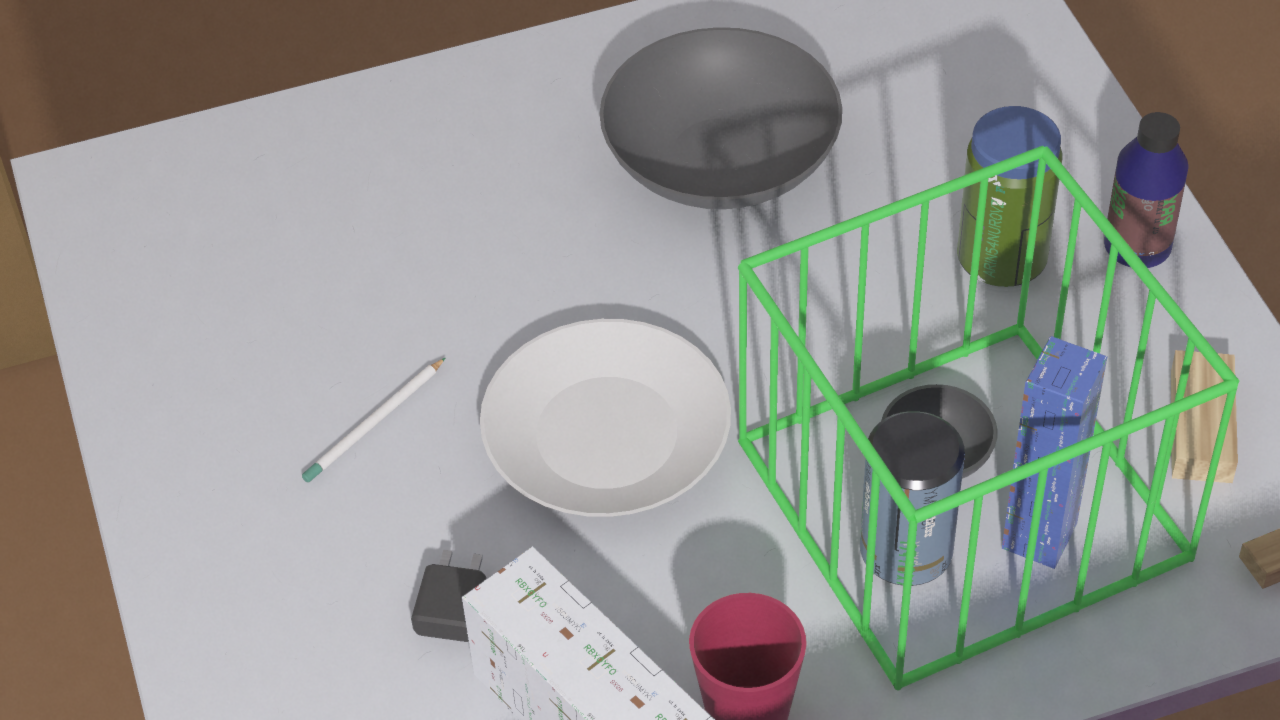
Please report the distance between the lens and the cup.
I'd say 5.4 ft.
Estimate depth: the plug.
I'd say 5.6 ft.
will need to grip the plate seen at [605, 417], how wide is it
That'd be about 0.6 ft.
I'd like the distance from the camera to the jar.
Roughly 5.9 ft.
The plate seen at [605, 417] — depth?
6.0 ft from the camera.
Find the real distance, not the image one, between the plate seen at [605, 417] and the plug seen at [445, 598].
Best guess: 0.7 ft.
